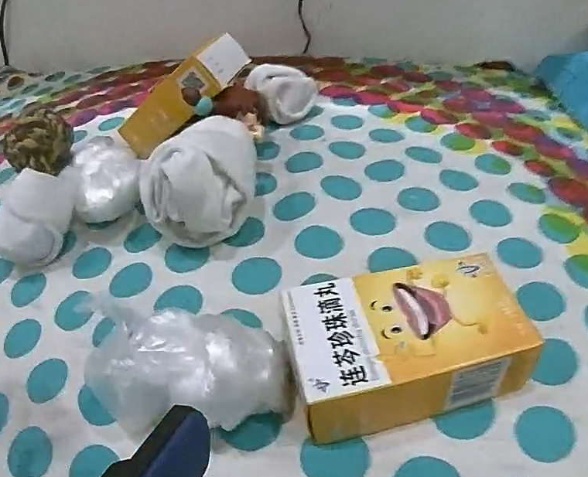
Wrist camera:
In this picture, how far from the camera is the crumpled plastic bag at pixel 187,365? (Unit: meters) 0.150 meters.
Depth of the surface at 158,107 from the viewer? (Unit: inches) 11.5 inches.
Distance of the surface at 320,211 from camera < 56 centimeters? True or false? True.
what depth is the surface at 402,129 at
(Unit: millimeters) 327 millimeters.
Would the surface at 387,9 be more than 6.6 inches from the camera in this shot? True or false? True.
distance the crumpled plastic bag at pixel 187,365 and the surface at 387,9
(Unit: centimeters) 39.2 centimeters.
